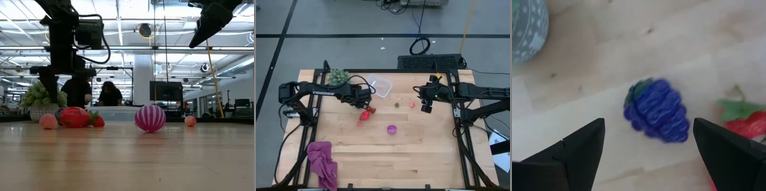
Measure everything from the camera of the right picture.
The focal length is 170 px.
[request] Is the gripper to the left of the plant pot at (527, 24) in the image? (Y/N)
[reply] N.
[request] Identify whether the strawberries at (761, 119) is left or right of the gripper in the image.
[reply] Right.
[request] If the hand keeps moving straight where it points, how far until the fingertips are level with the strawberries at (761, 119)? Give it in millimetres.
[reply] Approx. 23 mm.
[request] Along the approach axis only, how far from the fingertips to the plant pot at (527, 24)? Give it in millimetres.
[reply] Approx. 53 mm.
